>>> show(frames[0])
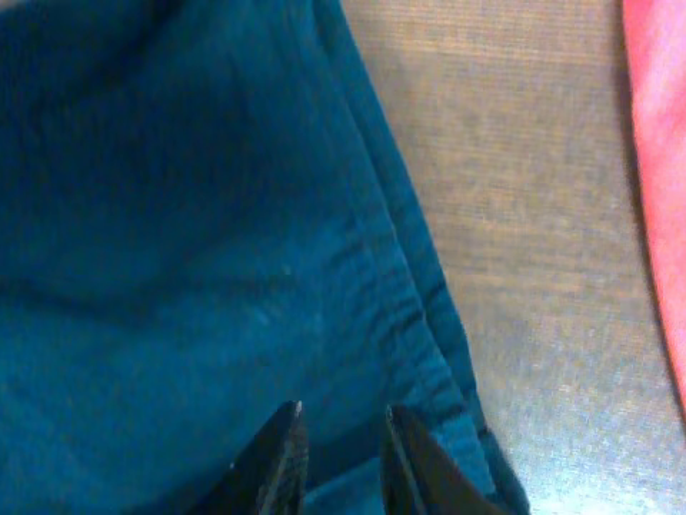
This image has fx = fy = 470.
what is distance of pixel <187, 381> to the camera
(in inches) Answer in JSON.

{"value_in": 8.1}

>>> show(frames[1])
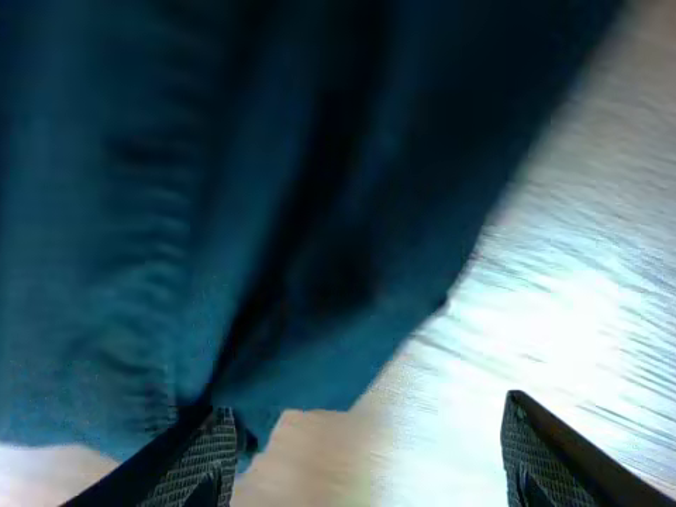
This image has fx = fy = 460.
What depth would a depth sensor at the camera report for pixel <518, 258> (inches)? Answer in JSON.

{"value_in": 4.2}

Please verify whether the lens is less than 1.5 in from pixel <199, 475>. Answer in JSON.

{"value": false}

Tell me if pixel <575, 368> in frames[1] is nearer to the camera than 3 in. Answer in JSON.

{"value": false}

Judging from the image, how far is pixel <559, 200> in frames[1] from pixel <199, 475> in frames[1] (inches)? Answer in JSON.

{"value_in": 3.5}

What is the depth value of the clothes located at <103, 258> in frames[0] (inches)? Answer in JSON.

{"value_in": 8.6}

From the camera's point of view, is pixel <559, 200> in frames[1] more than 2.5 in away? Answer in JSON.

{"value": true}

